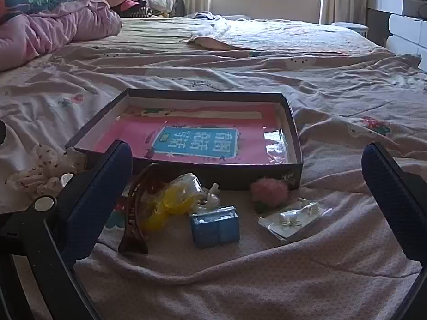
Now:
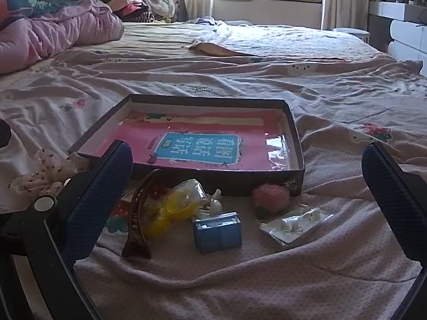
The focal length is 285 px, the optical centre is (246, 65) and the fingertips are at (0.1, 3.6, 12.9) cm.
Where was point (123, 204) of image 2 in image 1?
[120, 199]
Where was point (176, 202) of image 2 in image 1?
[173, 197]
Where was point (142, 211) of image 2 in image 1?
[139, 205]
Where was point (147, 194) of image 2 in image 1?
[144, 189]
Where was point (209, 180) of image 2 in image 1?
[206, 174]
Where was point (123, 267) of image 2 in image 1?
[120, 262]
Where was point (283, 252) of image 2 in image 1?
[282, 246]
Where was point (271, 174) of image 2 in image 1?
[270, 168]
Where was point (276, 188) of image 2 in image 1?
[274, 182]
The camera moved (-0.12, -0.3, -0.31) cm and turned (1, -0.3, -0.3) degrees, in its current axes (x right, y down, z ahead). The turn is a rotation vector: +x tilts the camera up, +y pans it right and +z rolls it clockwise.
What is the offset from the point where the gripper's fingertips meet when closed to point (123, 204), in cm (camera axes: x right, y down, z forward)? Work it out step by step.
Match in image 1: (120, 199)
Lens distortion: too large to triangulate
Depth ≈ 26.5 cm
Right of the camera ≈ -13.5 cm
Down from the camera ≈ 15.3 cm
From the fingertips = (right, down, depth) - fingertips = (-13.5, 15.3, 26.5) - (0.1, 3.6, 12.9) = (-13.6, 11.7, 13.6) cm
If I closed now, would that point be between the fingertips? no
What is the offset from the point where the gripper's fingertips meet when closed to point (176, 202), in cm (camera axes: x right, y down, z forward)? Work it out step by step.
Match in image 1: (173, 197)
Lens distortion: too large to triangulate
Depth ≈ 24.7 cm
Right of the camera ≈ -6.8 cm
Down from the camera ≈ 13.3 cm
From the fingertips = (right, down, depth) - fingertips = (-6.8, 13.3, 24.7) - (0.1, 3.6, 12.9) = (-6.9, 9.7, 11.8) cm
If I closed now, would that point be between the fingertips? no
